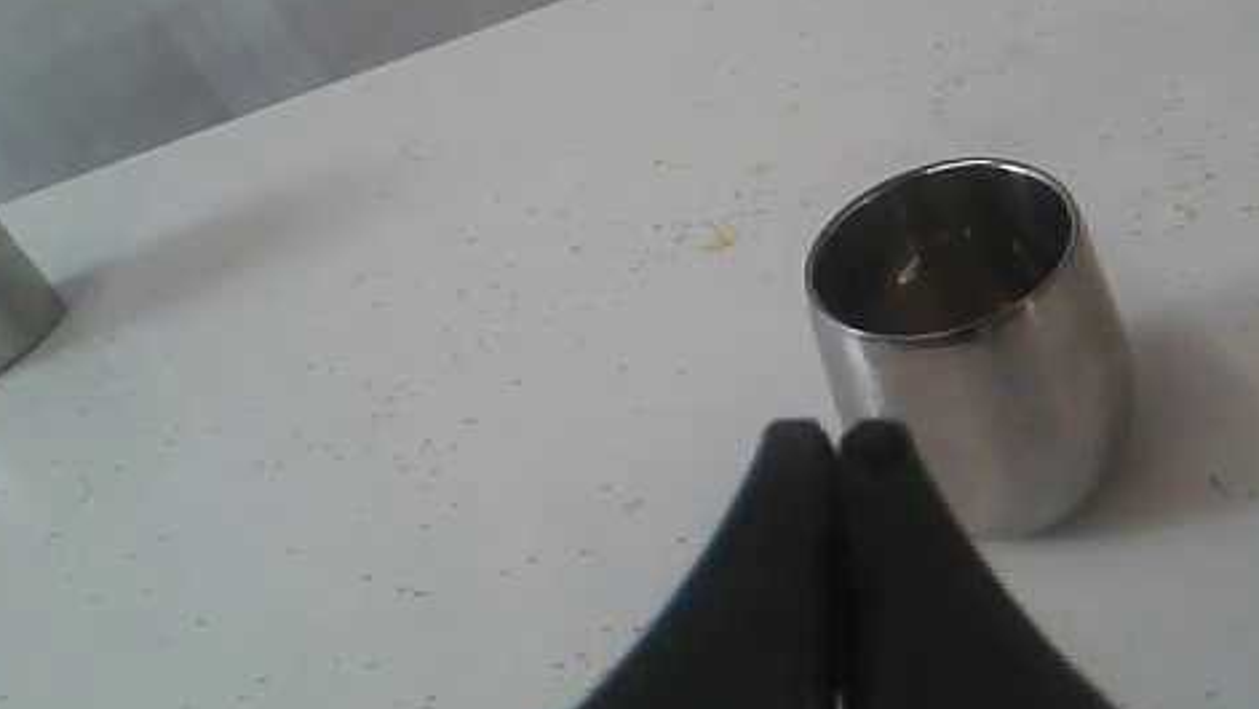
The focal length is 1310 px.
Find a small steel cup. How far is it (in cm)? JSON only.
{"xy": [976, 343], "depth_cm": 28.6}
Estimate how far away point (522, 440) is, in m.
0.42
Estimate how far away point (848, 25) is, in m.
0.60
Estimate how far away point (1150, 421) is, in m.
0.34
